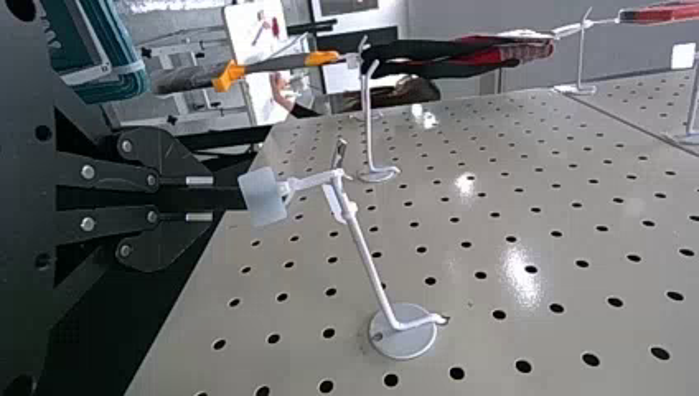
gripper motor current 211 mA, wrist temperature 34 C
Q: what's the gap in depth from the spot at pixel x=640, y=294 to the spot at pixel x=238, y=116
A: 1372 mm
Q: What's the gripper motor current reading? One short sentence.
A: The gripper motor current is 211 mA.
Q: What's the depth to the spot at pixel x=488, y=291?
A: 195 mm
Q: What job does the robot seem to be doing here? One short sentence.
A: It seems to be gripping or moving a hook on a perforated panel.
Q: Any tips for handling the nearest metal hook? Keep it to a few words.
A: Grip gently, don't bend the arm
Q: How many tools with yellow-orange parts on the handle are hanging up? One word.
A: One
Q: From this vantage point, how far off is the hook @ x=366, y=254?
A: 157 mm
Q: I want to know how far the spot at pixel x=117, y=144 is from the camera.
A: 114 mm
